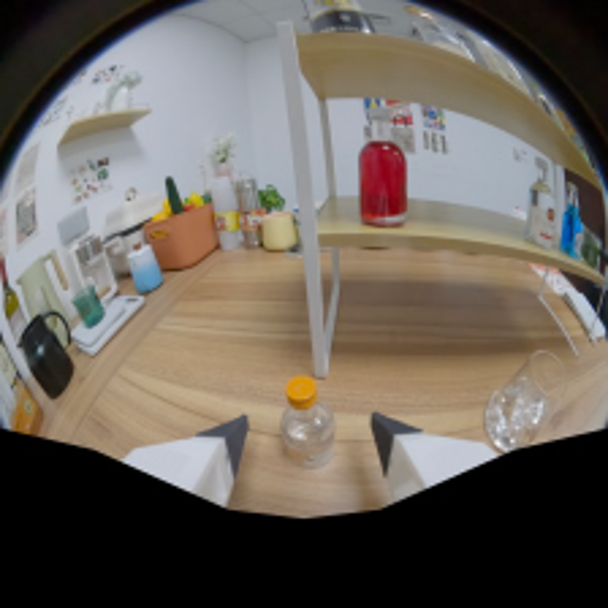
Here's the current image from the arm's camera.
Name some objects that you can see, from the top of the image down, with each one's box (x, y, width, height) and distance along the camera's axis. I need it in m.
- red liquid bottle: [358, 109, 49, 119], 0.142 m
- wooden shelf: [318, 198, 285, 87], 0.175 m
- orange basket: [144, 204, 76, 67], 0.536 m
- yellow plant pot: [261, 212, 38, 38], 0.571 m
- clear bottle with orange cap: [282, 377, 52, 90], 0.136 m

